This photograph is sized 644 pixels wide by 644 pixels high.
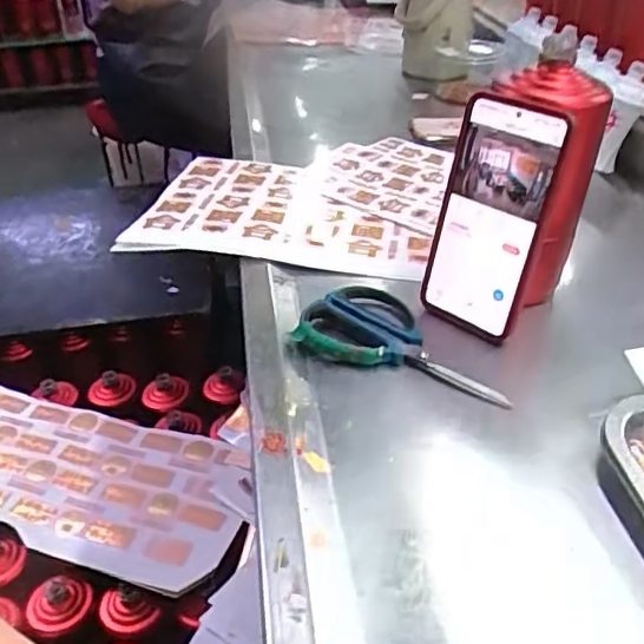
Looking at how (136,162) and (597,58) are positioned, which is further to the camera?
(136,162)

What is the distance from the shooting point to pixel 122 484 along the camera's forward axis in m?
0.93

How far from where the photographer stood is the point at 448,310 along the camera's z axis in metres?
0.54

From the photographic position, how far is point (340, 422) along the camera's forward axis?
437 mm

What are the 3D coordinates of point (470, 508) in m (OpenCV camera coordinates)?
(0.085, 0.107, 0.393)

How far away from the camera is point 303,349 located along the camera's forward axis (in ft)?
1.65

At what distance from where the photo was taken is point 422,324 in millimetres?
549

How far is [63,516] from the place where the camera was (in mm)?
890

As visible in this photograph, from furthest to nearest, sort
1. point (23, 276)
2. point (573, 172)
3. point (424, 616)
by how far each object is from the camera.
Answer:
point (23, 276)
point (573, 172)
point (424, 616)

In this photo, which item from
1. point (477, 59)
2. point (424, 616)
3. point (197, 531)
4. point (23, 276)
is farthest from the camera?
point (23, 276)

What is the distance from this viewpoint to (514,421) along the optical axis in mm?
449

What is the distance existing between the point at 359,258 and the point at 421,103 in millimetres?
589

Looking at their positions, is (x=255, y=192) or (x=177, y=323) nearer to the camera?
(x=255, y=192)

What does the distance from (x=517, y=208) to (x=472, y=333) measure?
3.98 inches

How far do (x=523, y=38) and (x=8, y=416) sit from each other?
1.00 m

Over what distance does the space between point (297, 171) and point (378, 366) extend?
0.36m

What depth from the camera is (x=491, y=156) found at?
49.6cm

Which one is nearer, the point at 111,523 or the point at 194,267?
the point at 111,523

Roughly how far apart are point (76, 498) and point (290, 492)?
62.6 centimetres

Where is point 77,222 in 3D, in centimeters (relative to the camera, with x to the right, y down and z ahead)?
(-54.6, -22.2, 152.9)

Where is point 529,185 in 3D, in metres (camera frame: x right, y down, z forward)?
(0.143, -0.094, 0.473)

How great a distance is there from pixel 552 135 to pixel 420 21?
0.76m

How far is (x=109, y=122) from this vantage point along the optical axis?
5.832 ft
